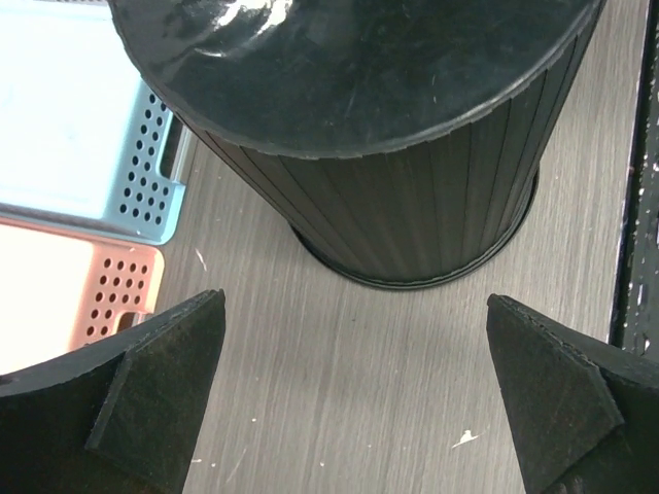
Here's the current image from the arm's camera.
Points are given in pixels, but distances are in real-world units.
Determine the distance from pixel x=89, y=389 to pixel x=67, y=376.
Approximately 0.5 centimetres.
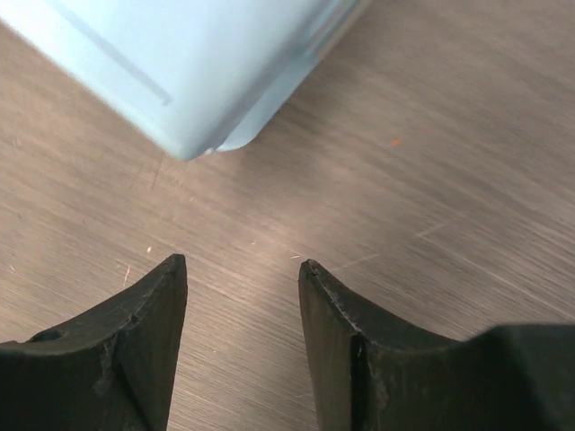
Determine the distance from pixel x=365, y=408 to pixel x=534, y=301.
Approximately 21.8 centimetres.
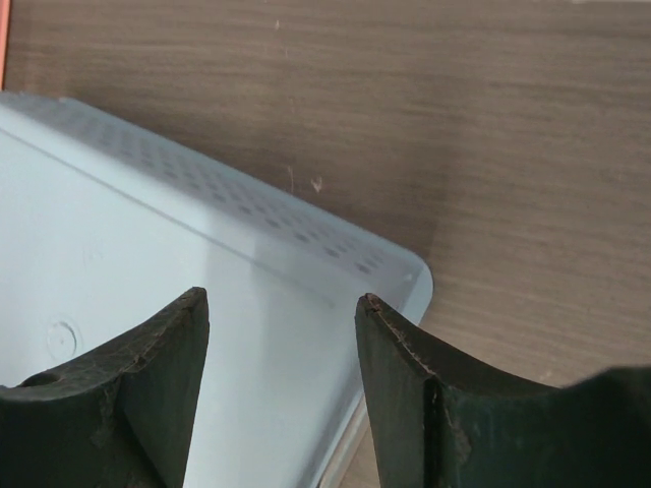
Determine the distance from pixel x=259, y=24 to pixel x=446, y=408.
Approximately 25.3 centimetres.
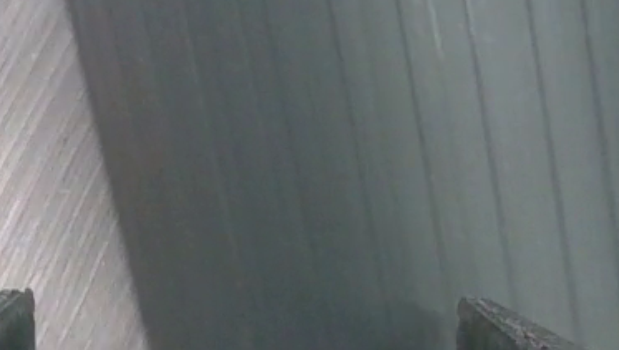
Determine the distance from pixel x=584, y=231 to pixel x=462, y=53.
Approximately 5.4 centimetres.
